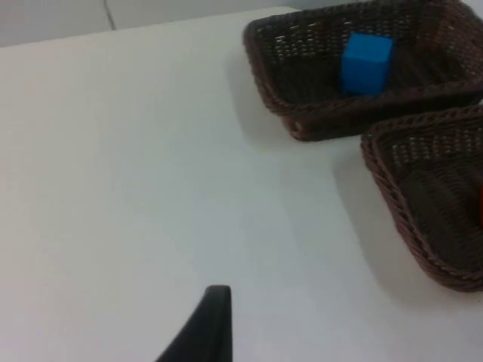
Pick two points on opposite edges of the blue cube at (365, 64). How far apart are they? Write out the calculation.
True size: about 5.4 cm
Endpoints: (341, 61), (388, 68)
Apparent size = sqrt((388 - 341)^2 + (68 - 61)^2) = 48 px
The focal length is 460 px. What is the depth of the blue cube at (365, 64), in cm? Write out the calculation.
Distance from the camera = focal length * true size / apparent size = 460 * 5.4 / 48 = 51.8 cm
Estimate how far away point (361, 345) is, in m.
0.394
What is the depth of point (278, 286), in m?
0.433
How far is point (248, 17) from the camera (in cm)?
73.7
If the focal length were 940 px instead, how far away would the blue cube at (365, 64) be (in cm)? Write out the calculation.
Distance from the camera = focal length * true size / apparent size = 940 * 5.4 / 48 = 105.8 cm
